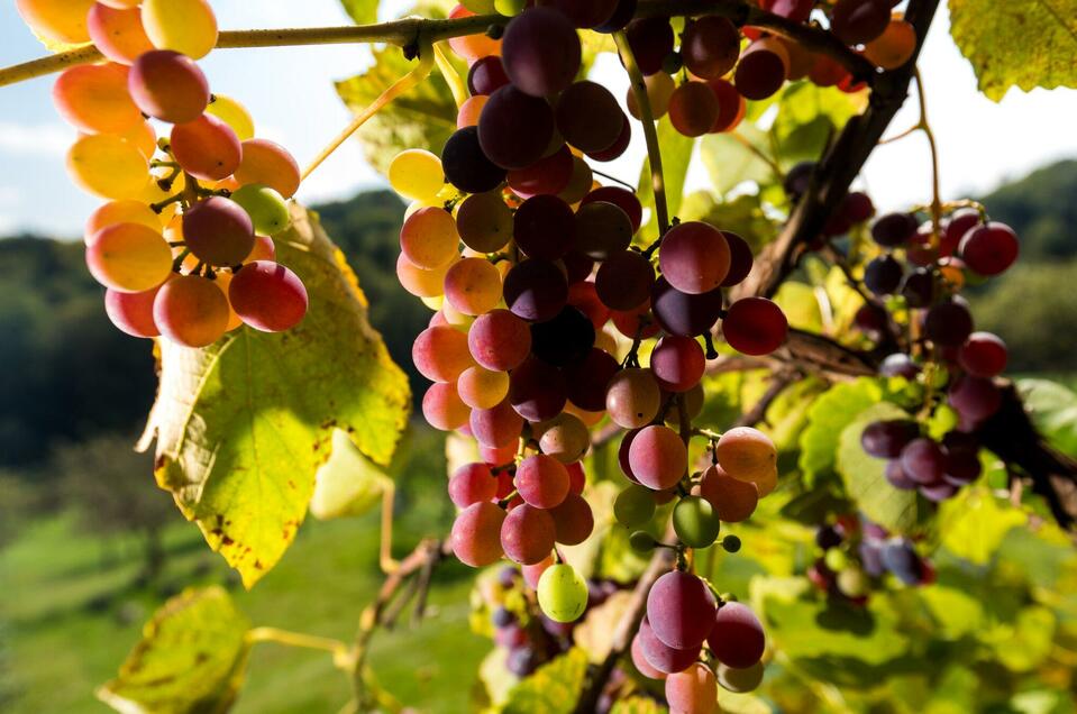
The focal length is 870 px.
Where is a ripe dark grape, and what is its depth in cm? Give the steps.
Location: (540, 52)
Edges: (540, 7), (540, 97)
Size in pixels = 97 - 7 = 90 px
Actual size: about 1.6 cm
Depth = focal length * actual size / size in pixels = 870 * 1.6 / 90 = 15.5 cm
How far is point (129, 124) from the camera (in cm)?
18.3
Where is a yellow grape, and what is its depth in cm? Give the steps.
Location: (129, 257)
Edges: (87, 253), (171, 262)
Size in pixels = sqrt((171 - 87)^2 + (262 - 253)^2) = 84 px
Actual size: about 1.7 cm
Depth = focal length * actual size / size in pixels = 870 * 1.7 / 84 = 17.6 cm
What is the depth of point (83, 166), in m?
0.176
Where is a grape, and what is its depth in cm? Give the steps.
Location: (96, 99)
Edges: (56, 82), (140, 118)
Size in pixels = sqrt((140 - 56)^2 + (118 - 82)^2) = 91 px
Actual size: about 1.9 cm
Depth = focal length * actual size / size in pixels = 870 * 1.9 / 91 = 18.2 cm
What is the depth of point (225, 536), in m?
0.258
